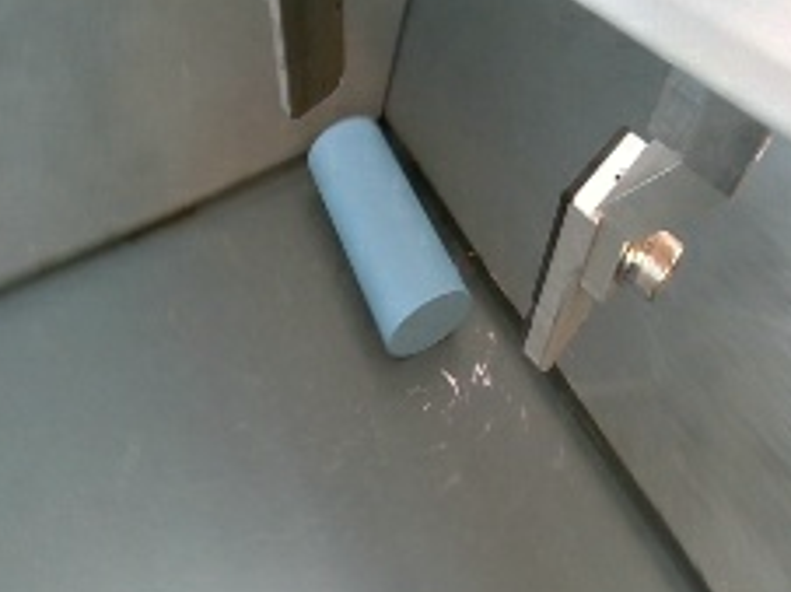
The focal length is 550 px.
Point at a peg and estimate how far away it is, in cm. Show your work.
Pixel: (386, 232)
Endpoints: (343, 252), (424, 217)
Span in pixels = sqrt((424 - 343)^2 + (252 - 217)^2) = 88 px
True span ≈ 4.1 cm
Distance from the camera = focal length * true span / span in pixels = 550 * 4.1 / 88 = 25.6 cm
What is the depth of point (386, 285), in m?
0.24
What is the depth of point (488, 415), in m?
0.25
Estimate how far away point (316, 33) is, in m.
0.14
